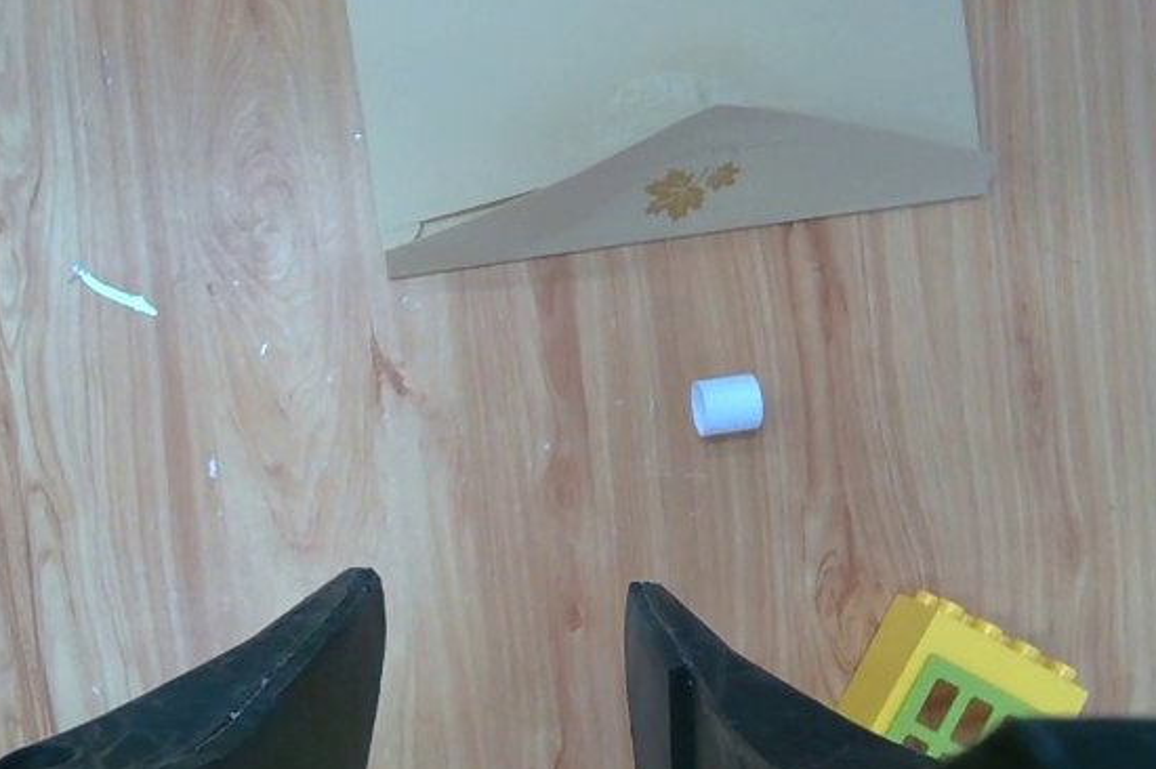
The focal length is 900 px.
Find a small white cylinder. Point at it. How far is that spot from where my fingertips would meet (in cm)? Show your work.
Where the fingertips would meet: at (501, 600), depth ≈ 14.9 cm
Small white cylinder: at (728, 396), depth ≈ 31.2 cm
Ahead = object depth − fingertip depth = 31.2 − 14.9 = 16.3 cm
Right of the fingertips ≈ 7.2 cm
Down from the fingertips ≈ -5.1 cm
Distance = √(ahead² + right² + down²) = √(16.3² + 7.2² + (-5.1)²) = 18.5 cm
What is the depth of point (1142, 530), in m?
0.34
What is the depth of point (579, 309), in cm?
32.6
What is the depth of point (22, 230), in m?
0.32
